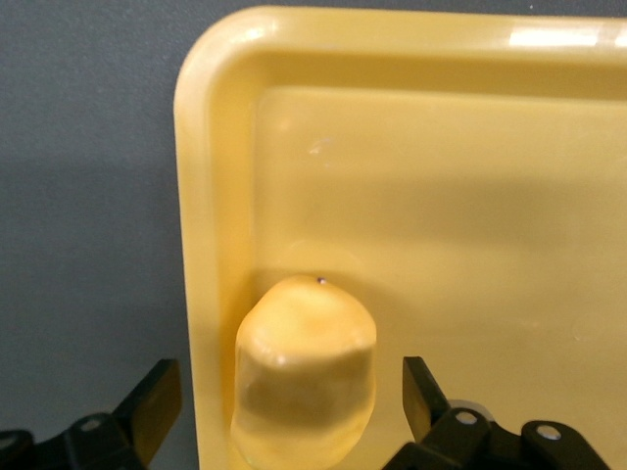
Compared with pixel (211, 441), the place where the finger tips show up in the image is higher.
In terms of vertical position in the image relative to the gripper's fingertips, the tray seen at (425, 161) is further up.
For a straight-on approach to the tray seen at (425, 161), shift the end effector 6.0 centimetres right and 9.7 centimetres up.
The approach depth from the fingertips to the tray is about 1.8 centimetres.
